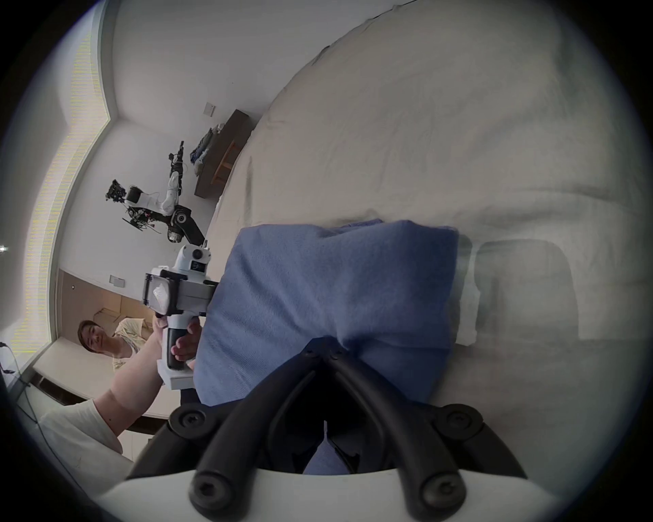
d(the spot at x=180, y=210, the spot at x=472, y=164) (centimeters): 183
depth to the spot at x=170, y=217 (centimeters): 126
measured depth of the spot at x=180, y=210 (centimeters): 129
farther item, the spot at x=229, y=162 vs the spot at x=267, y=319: spot at x=229, y=162
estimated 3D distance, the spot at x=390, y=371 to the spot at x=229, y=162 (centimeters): 173
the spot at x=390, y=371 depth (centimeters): 7
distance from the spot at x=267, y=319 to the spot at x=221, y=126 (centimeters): 197
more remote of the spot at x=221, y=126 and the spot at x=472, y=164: spot at x=221, y=126
